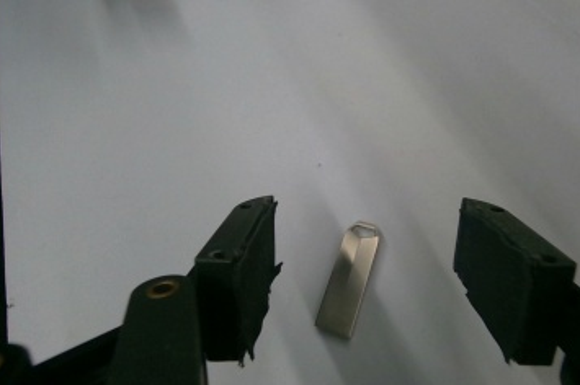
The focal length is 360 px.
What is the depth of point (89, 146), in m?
0.17
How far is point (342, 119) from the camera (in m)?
0.15
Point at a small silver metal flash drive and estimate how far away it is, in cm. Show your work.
Position in the image: (350, 281)
Edges: (332, 334), (365, 223)
Apparent size = sqrt((365 - 332)^2 + (334 - 223)^2) = 116 px
Real size ≈ 3.9 cm
Distance = focal length * real size / apparent size = 360 * 3.9 / 116 = 12.1 cm
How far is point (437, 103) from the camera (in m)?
0.15
